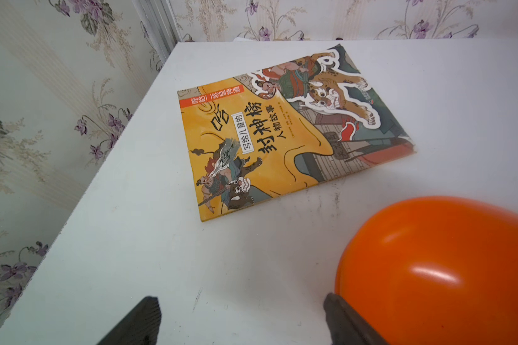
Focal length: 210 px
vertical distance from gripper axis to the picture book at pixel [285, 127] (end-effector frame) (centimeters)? 3.3 cm up in the tool frame.
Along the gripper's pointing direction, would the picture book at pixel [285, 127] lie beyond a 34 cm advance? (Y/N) N
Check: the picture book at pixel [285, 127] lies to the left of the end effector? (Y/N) N
